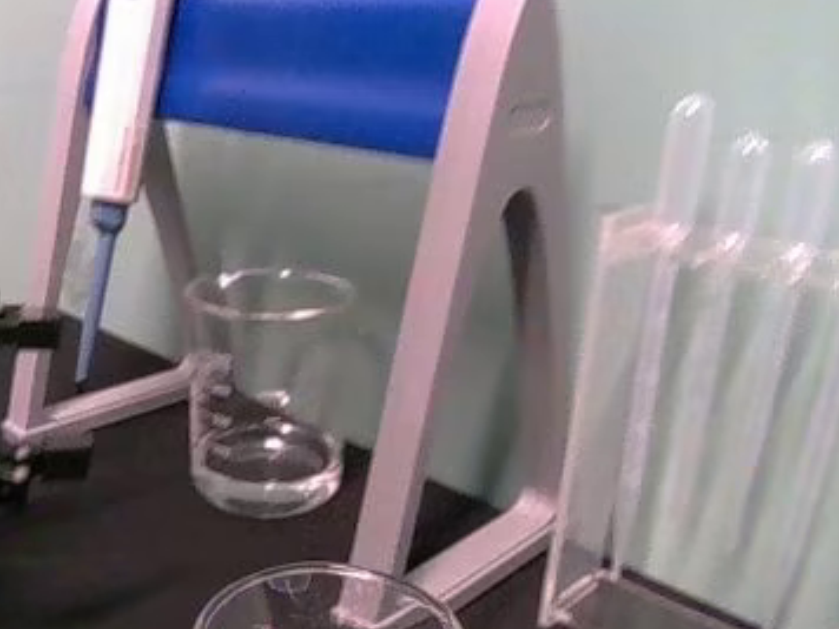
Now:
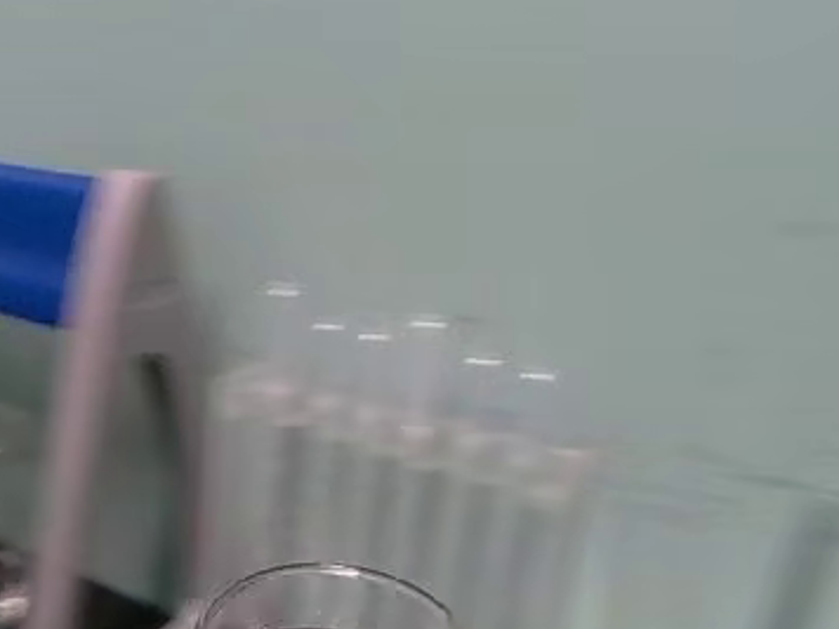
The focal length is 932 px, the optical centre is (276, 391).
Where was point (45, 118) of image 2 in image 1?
out of view
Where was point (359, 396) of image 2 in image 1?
[779, 231]
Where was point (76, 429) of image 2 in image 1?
[441, 265]
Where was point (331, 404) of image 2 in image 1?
[740, 241]
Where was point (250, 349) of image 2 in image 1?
[618, 200]
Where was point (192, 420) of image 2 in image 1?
[552, 274]
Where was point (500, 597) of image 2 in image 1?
out of view
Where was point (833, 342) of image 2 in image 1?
out of view
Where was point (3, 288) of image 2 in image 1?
[358, 120]
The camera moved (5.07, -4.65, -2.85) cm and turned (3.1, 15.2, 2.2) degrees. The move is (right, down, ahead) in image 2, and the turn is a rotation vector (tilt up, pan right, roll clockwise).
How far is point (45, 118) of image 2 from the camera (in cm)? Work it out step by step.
Same point in image 1: out of view, so can't triangulate
Estimated depth ≈ 52.9 cm
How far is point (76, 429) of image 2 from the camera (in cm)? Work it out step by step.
Same point in image 1: (441, 265)
Lens distortion: small
Without the rotation = (441, 265) rotated by (-3.1, -15.2, -2.2) degrees = (188, 316)
Shift in y = 316 - 429 = -113 px
Pixels from centre = 316 - 391 = -75 px
Depth = (focal length × move down - pixels from centre × move ahead) / shift = (932 × (-4.65) - (-75) × (-2.85)) / (-113) = (-4333.8 - 213.75) / (-113) = -4547.55 / (-113) = 40.2 cm
